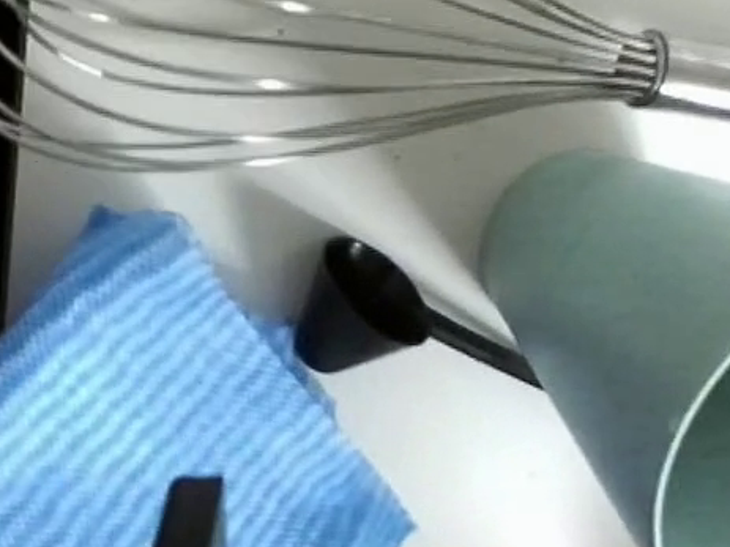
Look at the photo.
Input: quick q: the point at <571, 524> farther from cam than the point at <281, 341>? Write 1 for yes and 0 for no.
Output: 1
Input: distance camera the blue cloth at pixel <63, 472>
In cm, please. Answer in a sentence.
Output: The depth is 26.6 centimetres.
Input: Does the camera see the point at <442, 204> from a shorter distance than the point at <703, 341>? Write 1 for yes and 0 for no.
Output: 0
